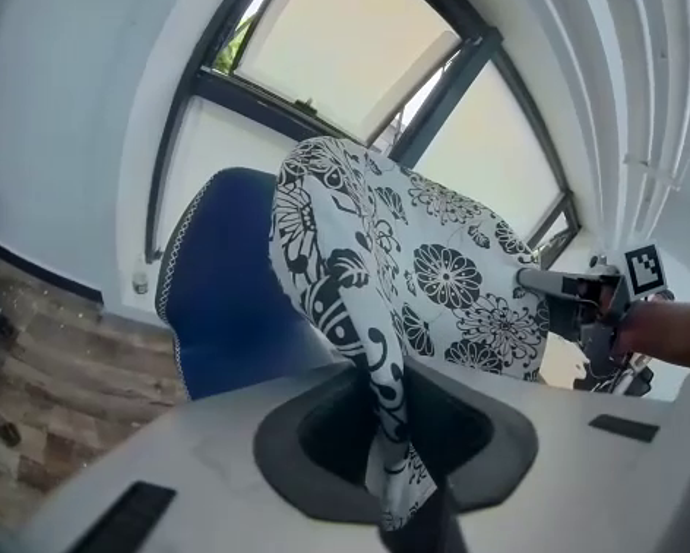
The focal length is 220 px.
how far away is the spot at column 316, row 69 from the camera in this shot 751 mm from the camera.
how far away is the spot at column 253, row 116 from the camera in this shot 657 mm from the camera.
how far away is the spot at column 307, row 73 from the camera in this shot 765 mm from the camera.
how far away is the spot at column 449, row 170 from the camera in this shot 1041 mm from the camera.
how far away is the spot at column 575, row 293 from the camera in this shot 178 mm from the camera.
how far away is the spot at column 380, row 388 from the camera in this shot 93 mm from the camera.
